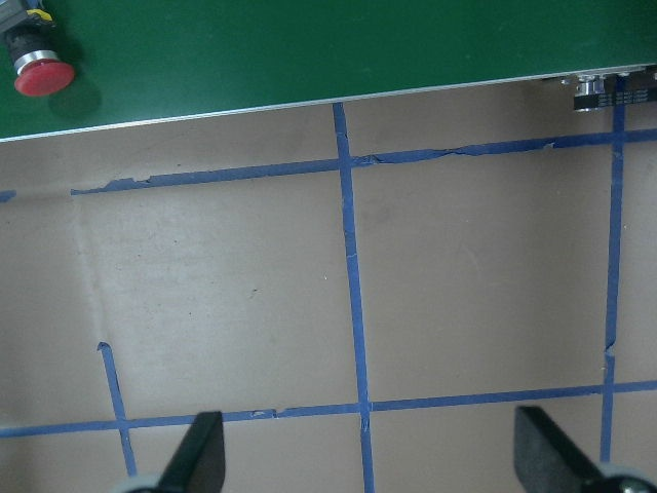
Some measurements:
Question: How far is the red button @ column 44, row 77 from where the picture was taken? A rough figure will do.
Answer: Around 33cm.

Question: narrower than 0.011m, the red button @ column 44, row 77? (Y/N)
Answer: N.

